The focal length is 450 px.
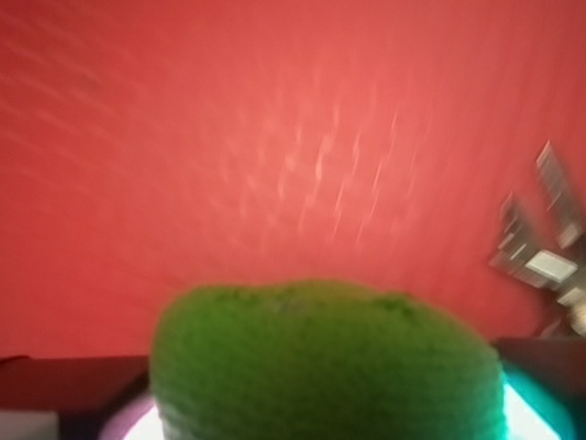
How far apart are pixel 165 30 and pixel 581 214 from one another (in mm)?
135

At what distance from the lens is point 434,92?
13.1 centimetres

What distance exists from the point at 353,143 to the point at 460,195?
35 millimetres

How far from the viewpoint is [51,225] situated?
0.427 feet

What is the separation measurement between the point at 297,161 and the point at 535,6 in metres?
0.09

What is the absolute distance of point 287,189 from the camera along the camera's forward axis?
132mm

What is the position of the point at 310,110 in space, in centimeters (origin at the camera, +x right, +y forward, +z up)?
(0.5, 13.1, 3.2)

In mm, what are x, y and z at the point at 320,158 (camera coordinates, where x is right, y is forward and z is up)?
(8, 132, 18)

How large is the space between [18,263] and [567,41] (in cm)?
17.6

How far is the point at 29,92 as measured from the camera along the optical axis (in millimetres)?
130

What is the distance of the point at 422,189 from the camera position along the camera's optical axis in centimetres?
13.2

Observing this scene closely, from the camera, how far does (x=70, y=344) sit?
0.13 metres

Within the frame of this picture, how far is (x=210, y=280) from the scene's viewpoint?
13.2 cm

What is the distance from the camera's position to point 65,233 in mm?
130

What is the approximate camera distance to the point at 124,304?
0.13 m

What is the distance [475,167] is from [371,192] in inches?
1.26

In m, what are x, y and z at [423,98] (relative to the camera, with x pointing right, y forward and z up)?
(0.038, 0.131, 0.036)

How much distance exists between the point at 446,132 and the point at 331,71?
0.125 feet
